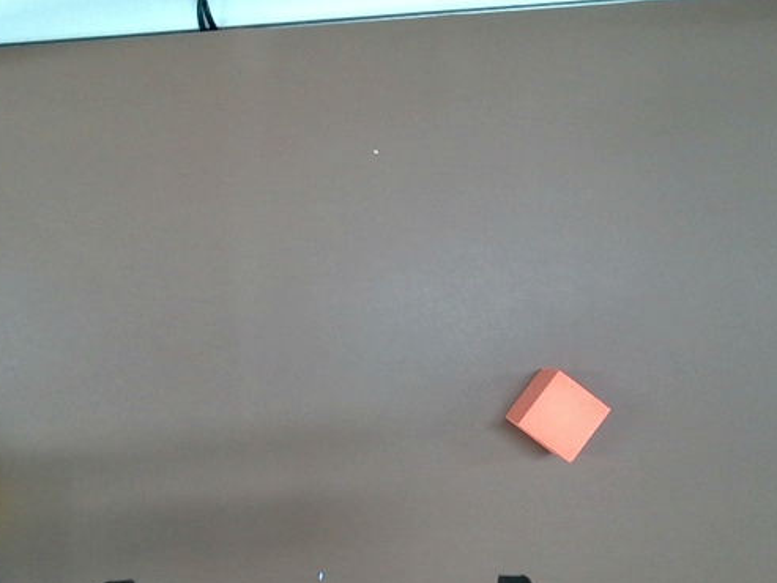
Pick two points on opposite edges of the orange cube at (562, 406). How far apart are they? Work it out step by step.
Actual size ≈ 6.2 cm
Opposite edges: (537, 440), (579, 385)
Apparent size = √((579 − 537)² + (440 − 385)²) = 69 px
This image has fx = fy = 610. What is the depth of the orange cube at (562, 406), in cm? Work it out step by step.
Depth = focal length × actual size ÷ apparent size = 610 × 6.2 ÷ 69 = 54.8 cm
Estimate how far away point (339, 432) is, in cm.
61.3
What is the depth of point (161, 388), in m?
0.619
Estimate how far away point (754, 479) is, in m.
0.600
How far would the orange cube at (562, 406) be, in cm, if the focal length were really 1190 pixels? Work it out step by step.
Depth = focal length × actual size ÷ apparent size = 1190 × 6.2 ÷ 69 = 106.9 cm
